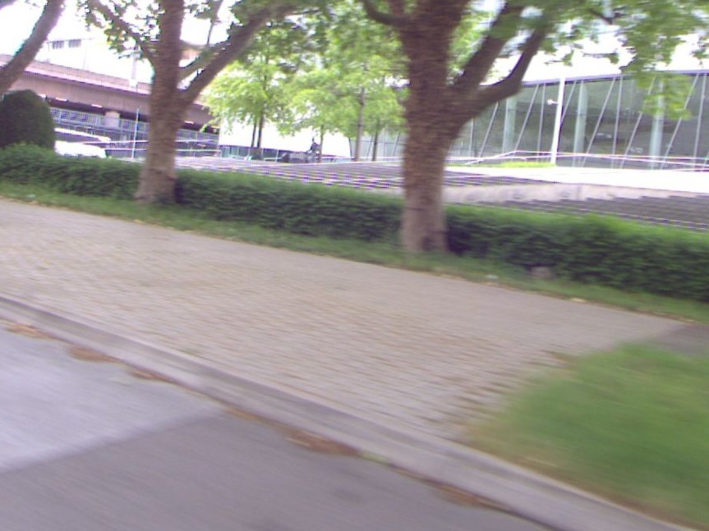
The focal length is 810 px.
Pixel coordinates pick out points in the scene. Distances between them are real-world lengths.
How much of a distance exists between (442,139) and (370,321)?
7.65 meters

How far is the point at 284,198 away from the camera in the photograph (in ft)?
57.2

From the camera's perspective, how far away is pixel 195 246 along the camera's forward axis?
13.3 m

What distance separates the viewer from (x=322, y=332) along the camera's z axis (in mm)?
7130

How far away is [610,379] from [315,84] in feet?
118

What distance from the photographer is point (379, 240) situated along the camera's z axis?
16394 millimetres

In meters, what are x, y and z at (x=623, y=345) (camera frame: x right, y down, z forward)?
(2.50, 0.72, 7.59)

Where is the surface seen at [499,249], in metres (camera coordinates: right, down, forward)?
(2.69, -0.29, 14.93)

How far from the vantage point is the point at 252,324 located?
7.17 metres

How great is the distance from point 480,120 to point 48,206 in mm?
9962

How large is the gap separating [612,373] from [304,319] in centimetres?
277

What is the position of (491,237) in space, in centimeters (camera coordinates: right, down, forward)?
(258, -51, 1523)

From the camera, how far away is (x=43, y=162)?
70.0 ft

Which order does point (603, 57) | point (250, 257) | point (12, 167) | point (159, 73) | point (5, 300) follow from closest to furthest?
point (5, 300), point (250, 257), point (603, 57), point (159, 73), point (12, 167)

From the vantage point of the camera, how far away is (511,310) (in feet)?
32.7

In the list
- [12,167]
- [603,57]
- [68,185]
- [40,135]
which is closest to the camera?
[603,57]

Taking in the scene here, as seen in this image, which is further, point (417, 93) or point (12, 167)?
point (12, 167)

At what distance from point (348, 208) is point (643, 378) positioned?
11144 millimetres

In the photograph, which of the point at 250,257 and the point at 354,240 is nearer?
the point at 250,257

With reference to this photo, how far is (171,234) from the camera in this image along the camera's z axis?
15149mm

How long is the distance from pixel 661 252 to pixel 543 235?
205 centimetres

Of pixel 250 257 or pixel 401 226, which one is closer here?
pixel 250 257

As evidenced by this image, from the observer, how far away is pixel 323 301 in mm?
8736
